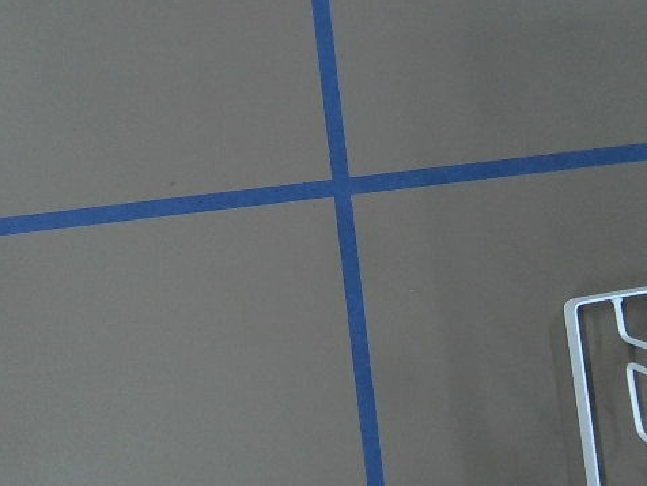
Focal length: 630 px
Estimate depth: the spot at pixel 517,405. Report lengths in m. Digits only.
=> 0.371
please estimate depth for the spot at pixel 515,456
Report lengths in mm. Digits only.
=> 371
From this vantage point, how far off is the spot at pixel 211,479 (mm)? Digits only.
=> 364
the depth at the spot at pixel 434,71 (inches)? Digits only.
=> 14.4
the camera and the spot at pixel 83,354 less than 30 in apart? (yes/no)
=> yes
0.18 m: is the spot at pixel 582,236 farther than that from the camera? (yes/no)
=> yes
